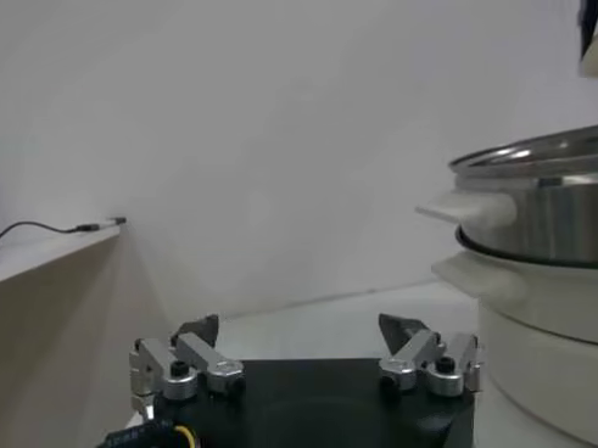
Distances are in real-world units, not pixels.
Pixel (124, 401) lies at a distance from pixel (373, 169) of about 648 mm.
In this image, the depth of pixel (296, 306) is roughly 702 mm.
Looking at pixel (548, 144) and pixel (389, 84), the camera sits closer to pixel (548, 144).
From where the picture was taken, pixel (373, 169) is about 673 mm away.
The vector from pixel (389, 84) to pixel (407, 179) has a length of 155 mm.
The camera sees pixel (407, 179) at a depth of 674 mm.
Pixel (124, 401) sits 766 mm from the camera.
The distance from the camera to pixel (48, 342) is 750 mm.
